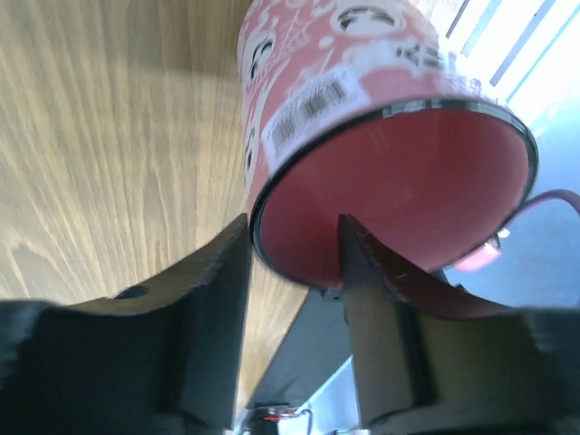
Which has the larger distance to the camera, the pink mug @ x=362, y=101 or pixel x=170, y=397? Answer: pink mug @ x=362, y=101
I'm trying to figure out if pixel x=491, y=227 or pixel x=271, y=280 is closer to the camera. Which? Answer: pixel x=491, y=227
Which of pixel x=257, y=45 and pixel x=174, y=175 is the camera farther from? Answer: pixel x=174, y=175
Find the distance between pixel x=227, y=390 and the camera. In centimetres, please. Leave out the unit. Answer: 10.7
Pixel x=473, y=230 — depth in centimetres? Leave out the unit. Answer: 14.0
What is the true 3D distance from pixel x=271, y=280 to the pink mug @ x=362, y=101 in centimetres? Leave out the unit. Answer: 23.9
